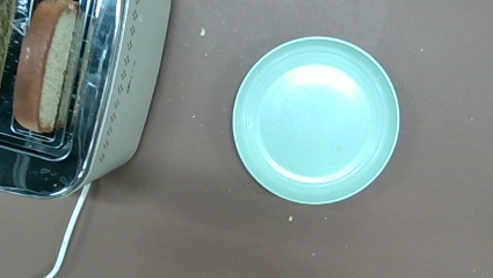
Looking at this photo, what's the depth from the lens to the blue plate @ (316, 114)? Roughly 21.7 in from the viewpoint.
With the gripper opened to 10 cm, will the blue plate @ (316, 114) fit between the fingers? No.
